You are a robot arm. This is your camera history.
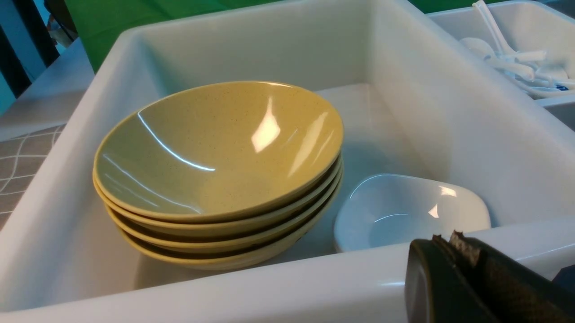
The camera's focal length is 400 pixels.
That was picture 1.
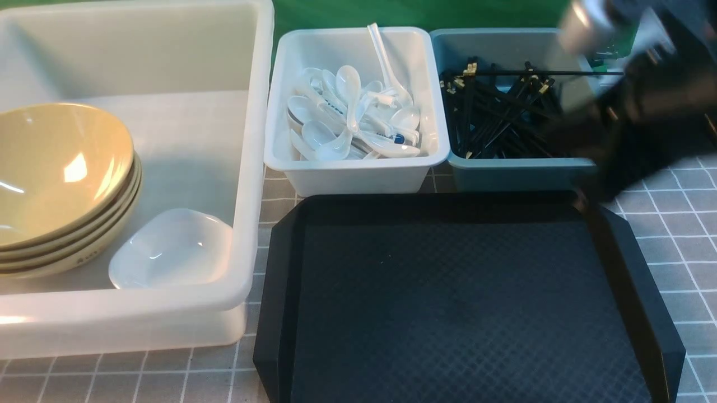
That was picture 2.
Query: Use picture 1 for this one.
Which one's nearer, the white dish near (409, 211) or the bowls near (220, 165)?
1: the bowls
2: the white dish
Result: 2
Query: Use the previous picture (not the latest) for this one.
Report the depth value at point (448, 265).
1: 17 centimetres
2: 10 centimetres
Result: 2
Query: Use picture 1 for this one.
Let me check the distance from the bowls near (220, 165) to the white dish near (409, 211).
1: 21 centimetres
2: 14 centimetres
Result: 1
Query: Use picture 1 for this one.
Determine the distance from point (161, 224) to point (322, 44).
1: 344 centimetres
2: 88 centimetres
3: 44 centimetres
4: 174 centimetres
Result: 3
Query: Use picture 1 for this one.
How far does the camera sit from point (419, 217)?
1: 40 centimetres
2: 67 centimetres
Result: 1
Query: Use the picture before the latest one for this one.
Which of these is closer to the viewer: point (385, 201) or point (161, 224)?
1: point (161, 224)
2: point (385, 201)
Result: 1
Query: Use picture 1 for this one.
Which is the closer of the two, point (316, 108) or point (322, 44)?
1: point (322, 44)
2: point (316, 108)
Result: 2
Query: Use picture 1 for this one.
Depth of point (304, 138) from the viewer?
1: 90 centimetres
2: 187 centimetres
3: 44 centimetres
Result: 3
